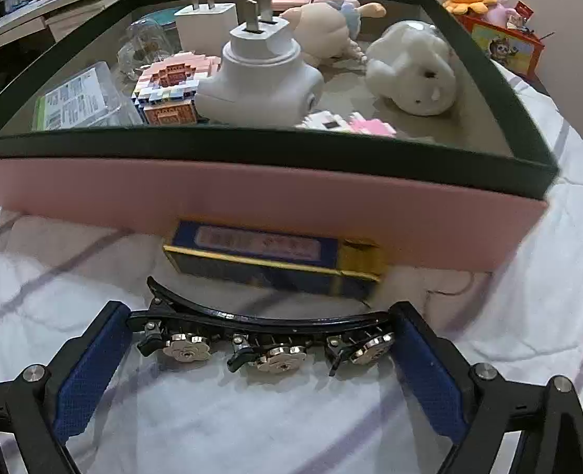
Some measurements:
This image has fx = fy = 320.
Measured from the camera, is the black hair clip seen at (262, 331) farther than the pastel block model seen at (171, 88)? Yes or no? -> No
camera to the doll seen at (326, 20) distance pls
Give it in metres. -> 0.169m
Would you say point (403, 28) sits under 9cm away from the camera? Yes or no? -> No
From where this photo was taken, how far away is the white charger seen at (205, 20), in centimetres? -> 16.7cm
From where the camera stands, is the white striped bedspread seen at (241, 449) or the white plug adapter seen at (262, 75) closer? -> The white striped bedspread
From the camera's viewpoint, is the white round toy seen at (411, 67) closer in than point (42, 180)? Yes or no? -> No
